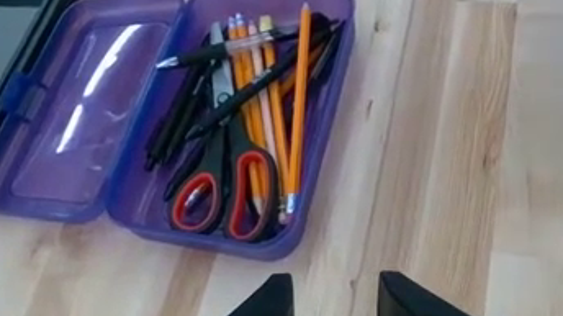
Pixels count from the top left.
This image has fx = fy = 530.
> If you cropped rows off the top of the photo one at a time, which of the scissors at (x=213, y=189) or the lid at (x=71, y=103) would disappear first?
the lid
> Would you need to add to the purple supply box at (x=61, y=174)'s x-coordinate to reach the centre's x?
yes
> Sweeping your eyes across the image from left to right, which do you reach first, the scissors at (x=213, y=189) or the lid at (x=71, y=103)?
the lid
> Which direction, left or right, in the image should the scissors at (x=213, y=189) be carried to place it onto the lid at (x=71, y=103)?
left
